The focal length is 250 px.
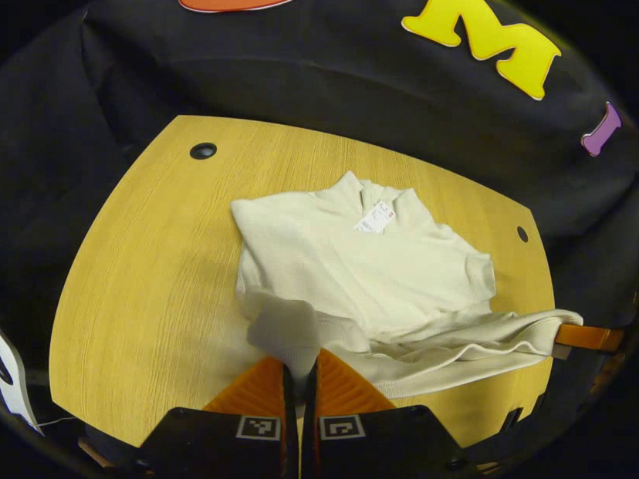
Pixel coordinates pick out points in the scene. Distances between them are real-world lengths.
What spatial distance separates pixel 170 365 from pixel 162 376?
0.88 inches

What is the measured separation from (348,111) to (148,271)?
0.520 meters

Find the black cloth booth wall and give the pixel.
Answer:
(289, 75)

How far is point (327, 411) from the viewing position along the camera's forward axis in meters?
0.076

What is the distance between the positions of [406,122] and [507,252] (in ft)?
1.314

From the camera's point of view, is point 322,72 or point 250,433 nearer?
point 250,433

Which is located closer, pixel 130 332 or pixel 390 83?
pixel 130 332

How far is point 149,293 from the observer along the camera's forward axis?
281 millimetres

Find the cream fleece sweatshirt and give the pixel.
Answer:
(366, 275)

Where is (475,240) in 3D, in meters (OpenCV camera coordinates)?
(0.324, -0.002, 0.438)

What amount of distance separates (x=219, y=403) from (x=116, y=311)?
0.314 m

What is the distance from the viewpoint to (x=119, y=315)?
0.252 metres

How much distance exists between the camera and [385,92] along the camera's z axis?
0.400 metres

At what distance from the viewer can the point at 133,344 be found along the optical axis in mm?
239

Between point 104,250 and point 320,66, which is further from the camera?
point 320,66

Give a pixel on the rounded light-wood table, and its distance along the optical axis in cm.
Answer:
(142, 291), 28.0 cm

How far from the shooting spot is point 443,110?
40.1 centimetres

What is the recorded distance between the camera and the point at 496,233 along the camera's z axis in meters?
0.467

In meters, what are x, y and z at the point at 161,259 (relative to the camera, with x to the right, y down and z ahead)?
(-0.232, 0.031, 0.310)

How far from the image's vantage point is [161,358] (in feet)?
0.793
